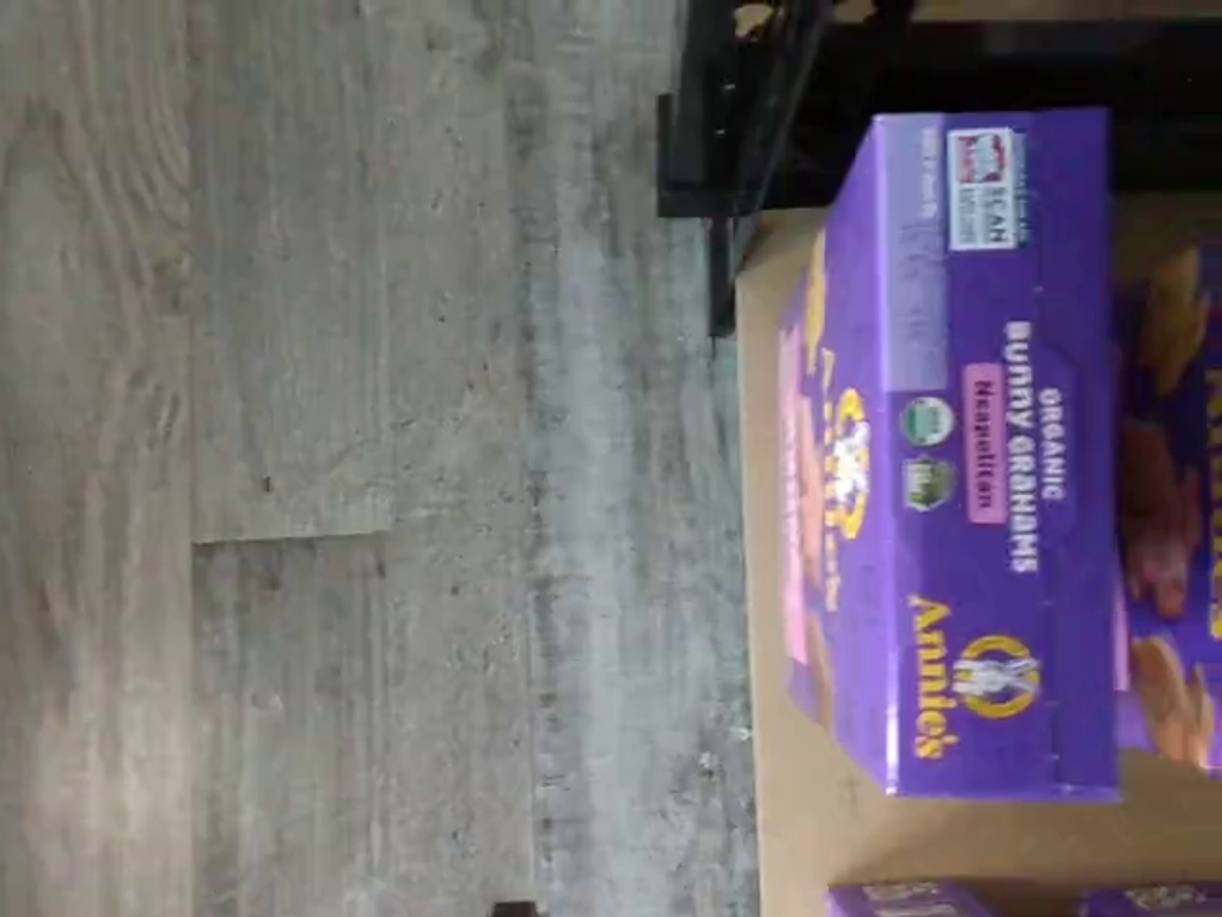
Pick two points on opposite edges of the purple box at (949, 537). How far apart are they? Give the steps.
Real size ≈ 13.5 cm
Edge pixels: (942, 116), (954, 796)
Size in the image = √((954 - 942)² + (796 - 116)²) = 680 px
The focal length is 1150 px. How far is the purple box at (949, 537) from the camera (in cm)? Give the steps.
Distance = focal length · real size / size in the image = 1150 · 13.5 / 680 = 22.8 cm
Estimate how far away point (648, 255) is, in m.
0.514
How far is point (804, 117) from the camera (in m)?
0.380
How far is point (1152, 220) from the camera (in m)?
0.437
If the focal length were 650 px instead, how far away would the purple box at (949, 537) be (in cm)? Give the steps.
Distance = focal length · real size / size in the image = 650 · 13.5 / 680 = 12.9 cm
